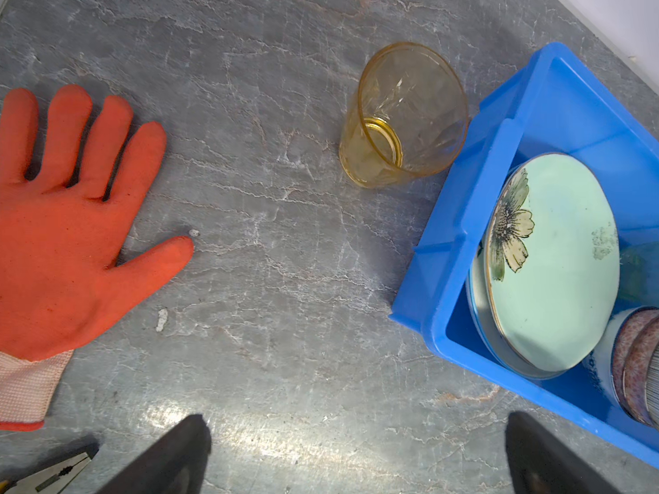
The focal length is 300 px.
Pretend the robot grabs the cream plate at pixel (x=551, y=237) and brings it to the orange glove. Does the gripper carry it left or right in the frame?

left

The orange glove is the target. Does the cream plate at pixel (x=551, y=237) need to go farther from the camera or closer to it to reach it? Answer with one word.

closer

